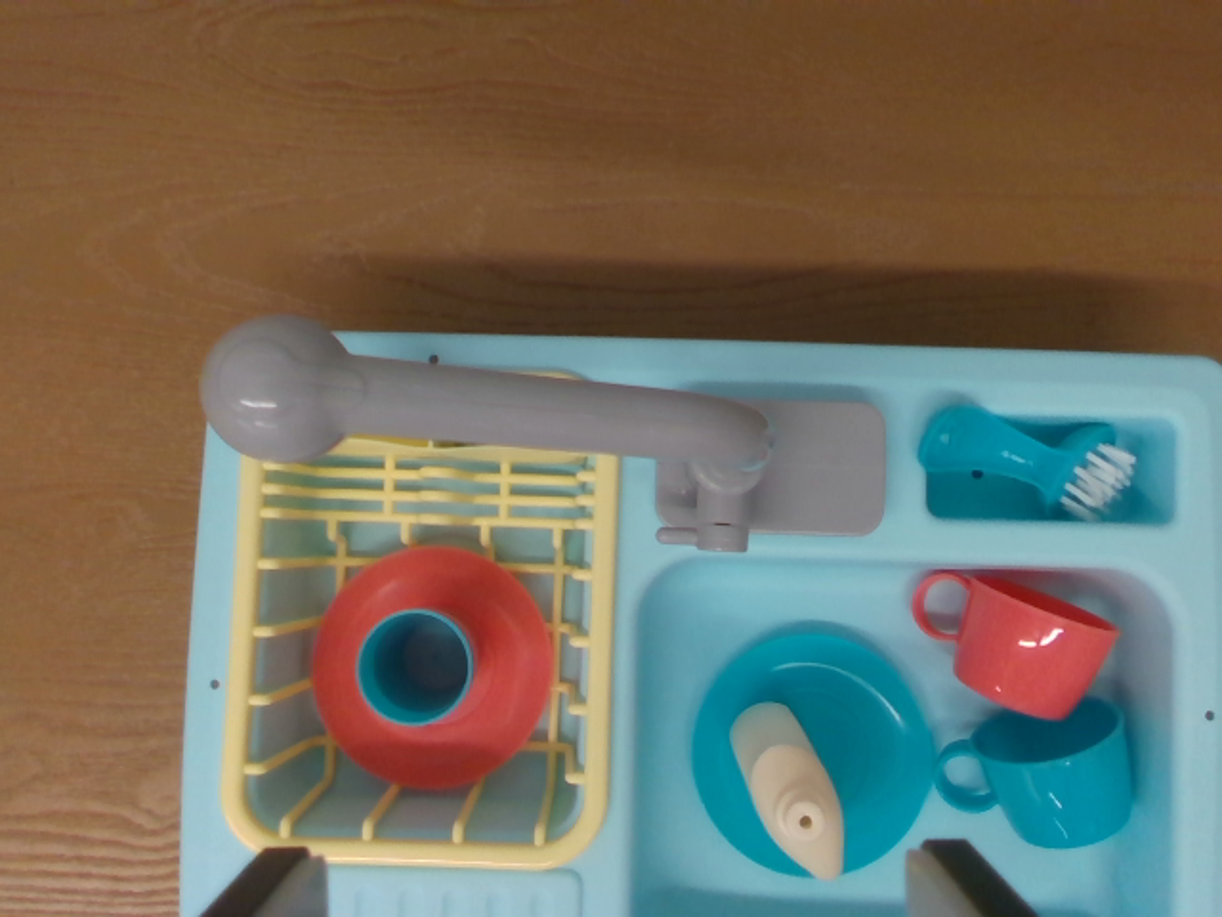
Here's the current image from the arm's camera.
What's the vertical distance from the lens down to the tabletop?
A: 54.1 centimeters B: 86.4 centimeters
A
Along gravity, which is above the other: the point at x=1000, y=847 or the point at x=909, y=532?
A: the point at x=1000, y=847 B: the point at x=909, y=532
B
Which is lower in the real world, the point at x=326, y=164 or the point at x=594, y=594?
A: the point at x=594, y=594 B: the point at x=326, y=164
B
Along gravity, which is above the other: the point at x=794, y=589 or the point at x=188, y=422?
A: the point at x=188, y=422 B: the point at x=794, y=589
B
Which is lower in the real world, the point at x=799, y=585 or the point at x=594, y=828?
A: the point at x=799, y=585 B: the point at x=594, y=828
A
